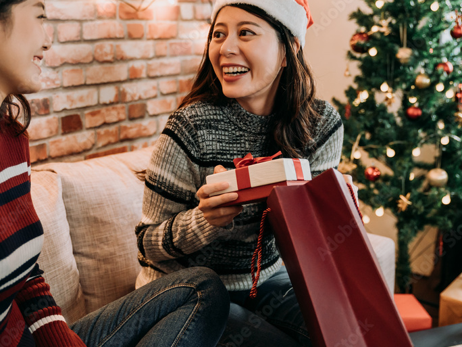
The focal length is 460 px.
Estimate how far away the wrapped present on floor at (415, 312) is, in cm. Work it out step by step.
Opposite edges: (405, 293), (422, 330)
Real size ≈ 17.1 cm
Apparent size = √((422 - 405)² + (330 - 293)²) = 41 px
Distance = focal length · real size / apparent size = 460 · 17.1 / 41 = 191.9 cm
